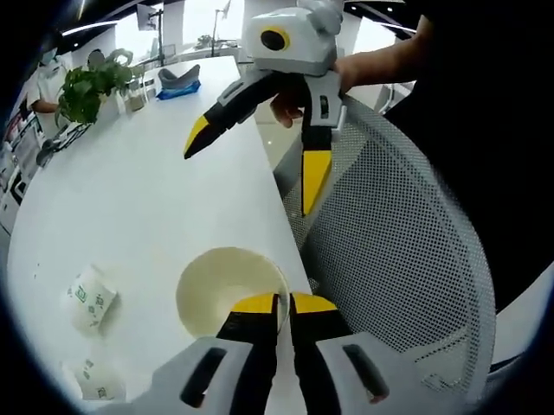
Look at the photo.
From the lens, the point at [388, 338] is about 16.4 centimeters away.
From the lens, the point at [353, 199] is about 24.2 centimeters away.
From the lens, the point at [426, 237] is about 14.7 centimeters away.
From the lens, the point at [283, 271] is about 21.6 centimeters away.
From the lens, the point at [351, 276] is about 23.7 centimeters away.
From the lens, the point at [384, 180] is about 19.5 centimeters away.
